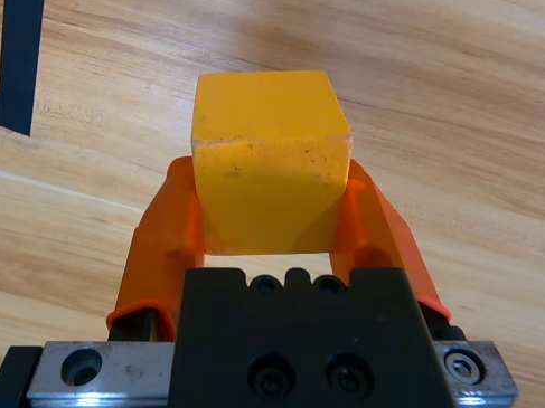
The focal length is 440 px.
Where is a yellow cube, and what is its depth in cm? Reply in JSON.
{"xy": [271, 131], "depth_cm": 11.0}
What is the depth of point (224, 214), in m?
0.120
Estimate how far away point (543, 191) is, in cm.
24.4
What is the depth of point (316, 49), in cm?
22.0
